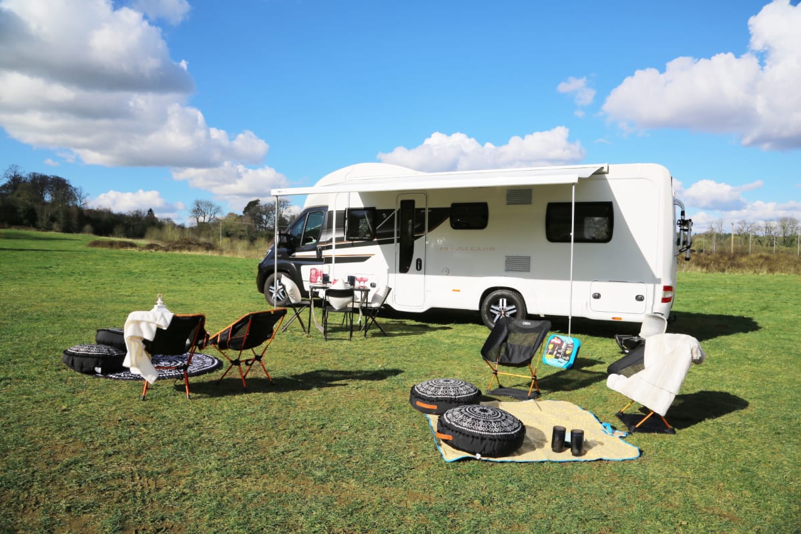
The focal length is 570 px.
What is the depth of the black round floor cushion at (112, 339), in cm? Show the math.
Opposite edges: (95, 340), (124, 341)
True size: about 29.6 cm
Size in pixels = sqrt((124 - 95)^2 + (341 - 340)^2) = 29 px
Distance = focal length * true size / size in pixels = 570 * 29.6 / 29 = 581.8 cm
